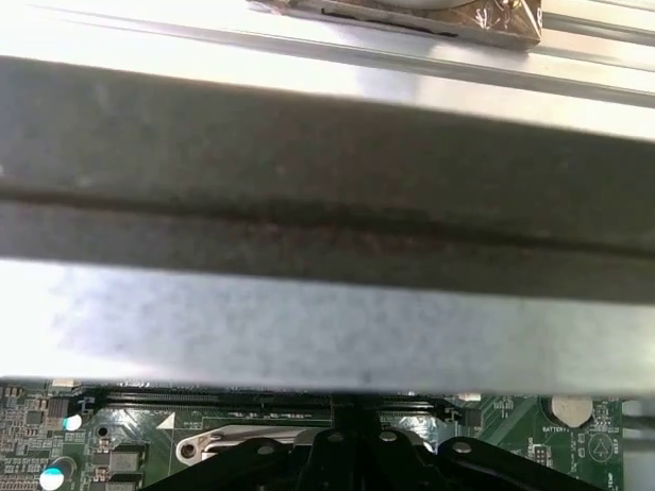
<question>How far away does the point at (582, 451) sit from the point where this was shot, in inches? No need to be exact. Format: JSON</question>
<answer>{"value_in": 7}</answer>
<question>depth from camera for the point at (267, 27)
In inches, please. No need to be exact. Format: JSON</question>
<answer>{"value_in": 8}</answer>
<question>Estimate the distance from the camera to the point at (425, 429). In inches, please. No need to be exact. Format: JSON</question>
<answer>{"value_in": 7}</answer>
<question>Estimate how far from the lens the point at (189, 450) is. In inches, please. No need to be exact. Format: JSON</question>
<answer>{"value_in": 6}</answer>
